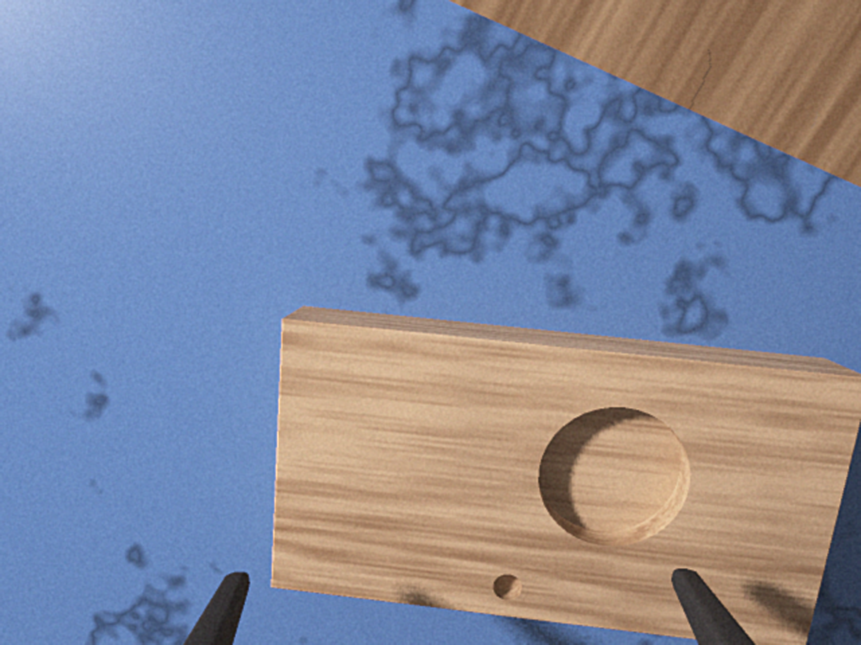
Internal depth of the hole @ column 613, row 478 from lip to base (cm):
0.7
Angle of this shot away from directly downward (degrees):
12
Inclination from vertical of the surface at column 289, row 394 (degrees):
90
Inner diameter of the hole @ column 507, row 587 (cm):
0.8
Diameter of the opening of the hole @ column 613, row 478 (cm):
3.8
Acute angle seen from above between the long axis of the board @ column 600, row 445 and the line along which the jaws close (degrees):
5
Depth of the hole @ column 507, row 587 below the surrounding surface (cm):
0.4
